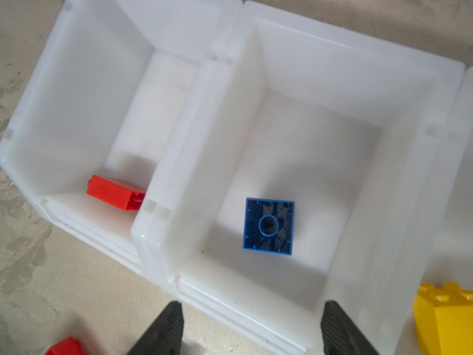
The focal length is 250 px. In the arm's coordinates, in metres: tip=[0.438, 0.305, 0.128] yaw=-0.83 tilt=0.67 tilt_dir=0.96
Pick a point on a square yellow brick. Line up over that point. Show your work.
Square yellow brick: at (454, 319)
Going straight down, the gripper lands at: (273, 270)
Gap right in the picture ≈ 0.111 m
Gap up in the picture ≈ -0.019 m
Picture right, in the arm's axes = (cos(yaw), sin(yaw)) = (cos(-0.83), sin(-0.83)) = (0.675, -0.738)
Picture up, in the arm's axes = (-sin(yaw), cos(yaw)) = (0.738, 0.675)
Move = gap right · picture right + gap up · picture up = 0.111 · (0.675, -0.738) + (-0.019) · (0.738, 0.675) = (0.061, -0.095) m
Goal = tip + move = (0.438, 0.305) + (0.061, -0.095) = (0.499, 0.210) m
Distance to move = √(0.061² + (-0.095)²) = 0.113 m
Already lined up (within 0.02 m)? 0.113 ≥ 0.02, so no
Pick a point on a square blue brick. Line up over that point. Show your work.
Square blue brick: at (267, 214)
Going straight down, the gripper lands at: (273, 270)
Gap right in the picture ≈ 0.000 m
Gap up in the picture ≈ 0.040 m
Picture right, in the arm's axes = (cos(yaw), sin(yaw)) = (cos(-0.83), sin(-0.83)) = (0.675, -0.738)
Picture up, in the arm's axes = (-sin(yaw), cos(yaw)) = (0.738, 0.675)
Move = gap right · picture right + gap up · picture up = 0.000 · (0.675, -0.738) + 0.040 · (0.738, 0.675) = (0.030, 0.027) m
Goal = tip + move = (0.438, 0.305) + (0.030, 0.027) = (0.468, 0.332) m
Distance to move = √(0.030² + 0.027²) = 0.040 m
Already lined up (within 0.02 m)? 0.040 ≥ 0.02, so no
